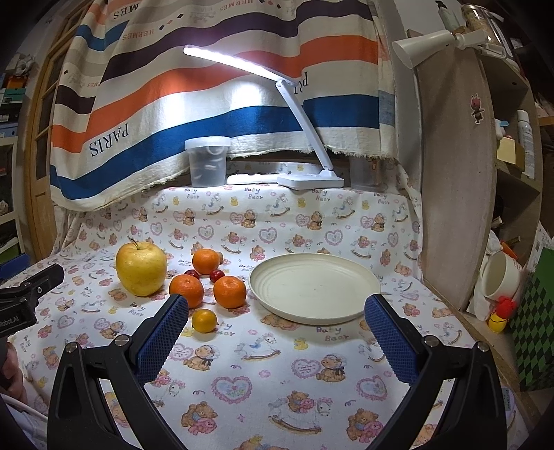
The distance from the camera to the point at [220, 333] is 0.22 m.
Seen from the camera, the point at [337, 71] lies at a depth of 0.30 m.
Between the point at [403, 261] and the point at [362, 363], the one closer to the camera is the point at [362, 363].
